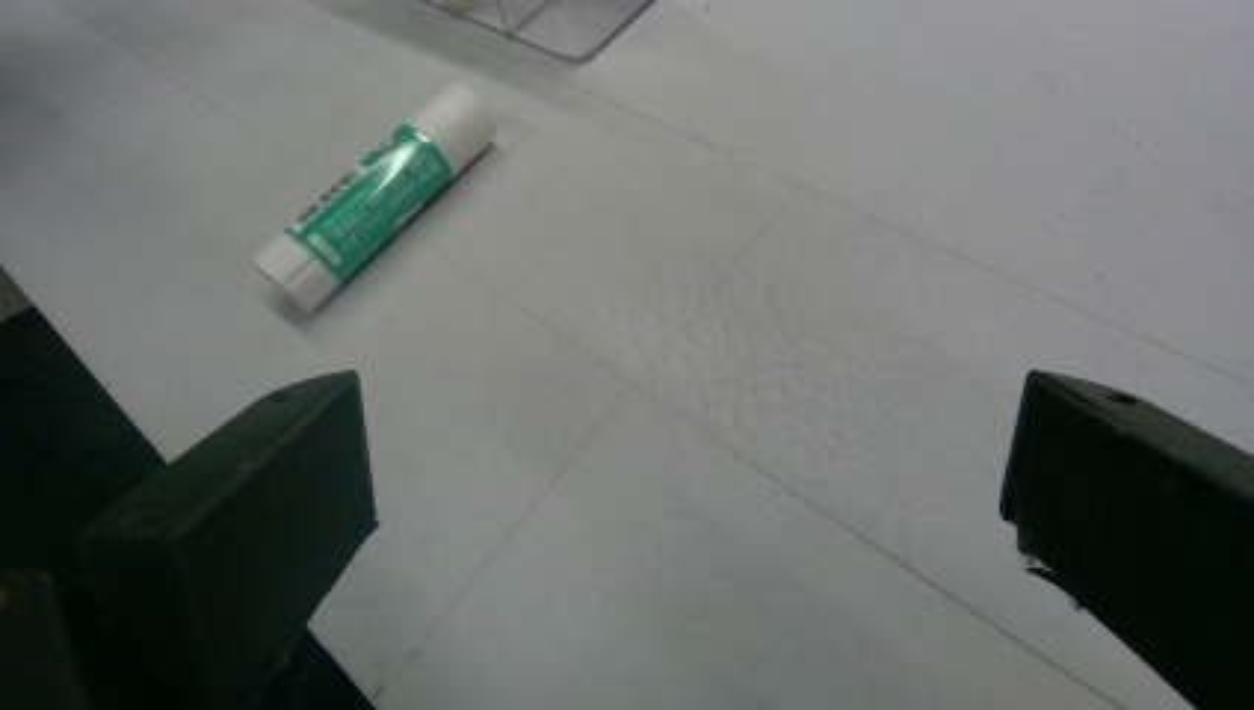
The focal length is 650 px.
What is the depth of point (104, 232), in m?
0.265
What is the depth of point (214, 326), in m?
0.231
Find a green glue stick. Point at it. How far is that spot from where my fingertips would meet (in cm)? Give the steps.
Where the fingertips would meet: pixel (676, 391), depth ≈ 11.2 cm
Green glue stick: pixel (350, 223), depth ≈ 21.5 cm
Forward = object depth - fingertip depth = 21.5 - 11.2 = 10.3 cm
Right of the fingertips ≈ -10.1 cm
Down from the fingertips ≈ -5.0 cm
Total distance = √(forward² + right² + down²) = √(10.3² + (-10.1)² + (-5.0)²) = 15.3 cm
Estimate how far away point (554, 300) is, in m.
0.213
